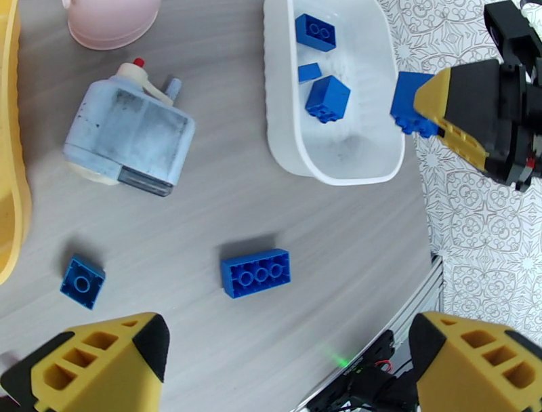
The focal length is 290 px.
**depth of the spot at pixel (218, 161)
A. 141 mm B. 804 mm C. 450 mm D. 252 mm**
D

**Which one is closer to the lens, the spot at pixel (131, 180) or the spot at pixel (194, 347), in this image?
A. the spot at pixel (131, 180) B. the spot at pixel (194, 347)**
A

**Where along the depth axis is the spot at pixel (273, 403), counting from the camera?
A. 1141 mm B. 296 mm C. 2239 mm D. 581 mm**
B

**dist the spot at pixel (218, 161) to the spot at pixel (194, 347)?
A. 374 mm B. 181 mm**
B

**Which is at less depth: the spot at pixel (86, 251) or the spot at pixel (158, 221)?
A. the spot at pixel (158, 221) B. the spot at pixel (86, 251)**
B

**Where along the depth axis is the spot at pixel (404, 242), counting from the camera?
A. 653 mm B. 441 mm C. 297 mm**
B

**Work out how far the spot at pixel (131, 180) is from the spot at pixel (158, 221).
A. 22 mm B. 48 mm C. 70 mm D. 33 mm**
C

